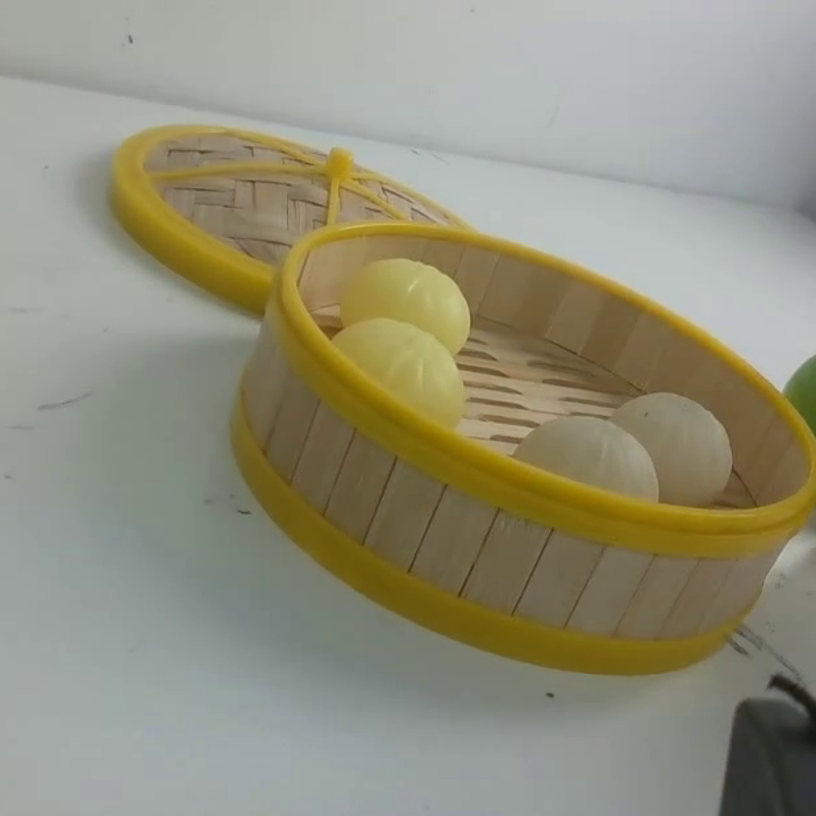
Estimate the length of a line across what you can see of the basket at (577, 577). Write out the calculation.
Physical size ≈ 19.7 cm
Opposite edges: (256, 342), (772, 563)
Size in the image = √((772 - 256)² + (563 - 342)²) = 561 px
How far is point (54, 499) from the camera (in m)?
0.384
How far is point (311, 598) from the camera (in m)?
0.386
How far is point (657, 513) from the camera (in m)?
0.372
